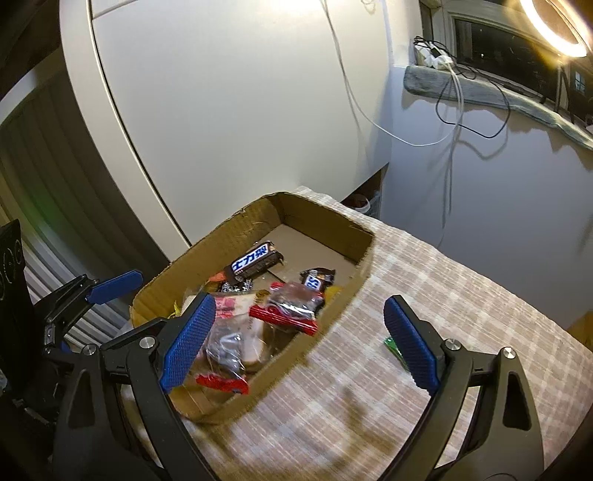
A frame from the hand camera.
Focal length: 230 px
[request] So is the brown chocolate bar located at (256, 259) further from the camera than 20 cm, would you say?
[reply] Yes.
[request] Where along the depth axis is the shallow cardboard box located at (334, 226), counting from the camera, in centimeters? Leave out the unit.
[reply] 27.4
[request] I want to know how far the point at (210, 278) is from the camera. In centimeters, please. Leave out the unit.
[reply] 26.9
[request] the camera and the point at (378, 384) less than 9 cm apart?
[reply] No.
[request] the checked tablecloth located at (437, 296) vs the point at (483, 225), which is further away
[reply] point at (483, 225)
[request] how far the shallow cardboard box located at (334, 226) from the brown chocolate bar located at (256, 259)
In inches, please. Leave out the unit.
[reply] 4.1
